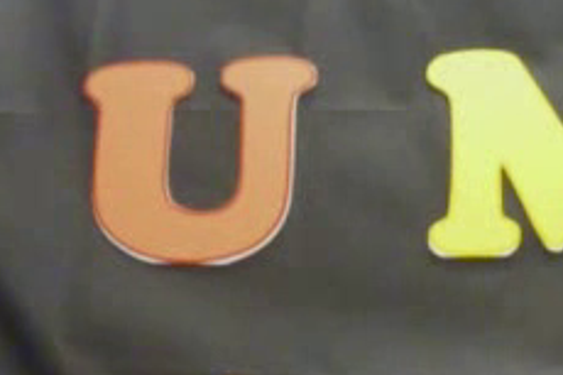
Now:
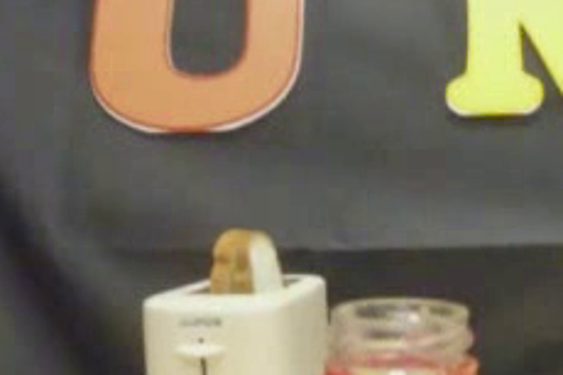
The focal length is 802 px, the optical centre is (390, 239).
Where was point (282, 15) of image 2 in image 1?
[274, 153]
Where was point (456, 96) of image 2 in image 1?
[438, 239]
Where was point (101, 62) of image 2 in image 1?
[103, 191]
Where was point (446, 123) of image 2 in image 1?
[428, 264]
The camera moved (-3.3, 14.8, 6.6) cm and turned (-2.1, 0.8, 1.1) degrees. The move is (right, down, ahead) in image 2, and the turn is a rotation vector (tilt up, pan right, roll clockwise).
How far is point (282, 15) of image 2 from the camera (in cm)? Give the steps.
Match in image 1: (274, 153)
Lens distortion: too large to triangulate
Depth by eye ~ 93.4 cm
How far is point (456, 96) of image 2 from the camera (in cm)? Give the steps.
Match in image 1: (438, 239)
Lens distortion: too large to triangulate
Depth by eye ~ 91.0 cm
